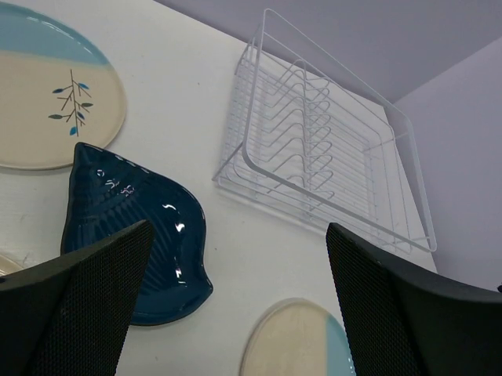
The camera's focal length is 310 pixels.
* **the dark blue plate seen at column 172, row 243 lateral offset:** 3.3 in left
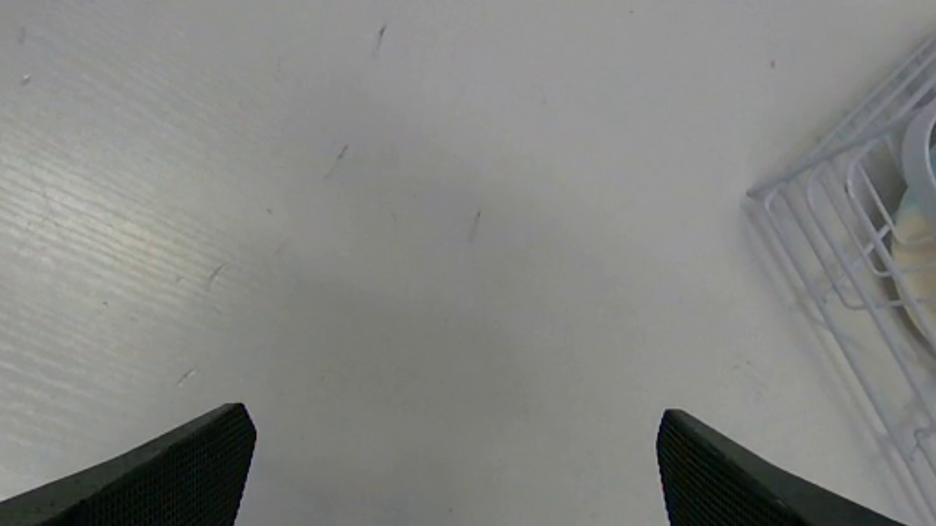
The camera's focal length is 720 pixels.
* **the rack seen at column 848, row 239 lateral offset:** 8.4 in right
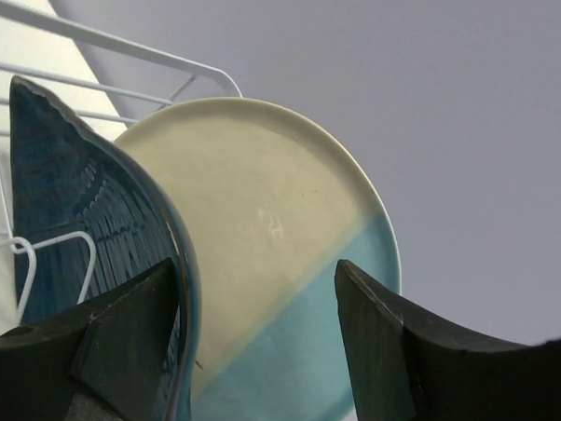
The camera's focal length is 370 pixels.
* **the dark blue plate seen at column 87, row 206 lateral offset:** 2.9 in left
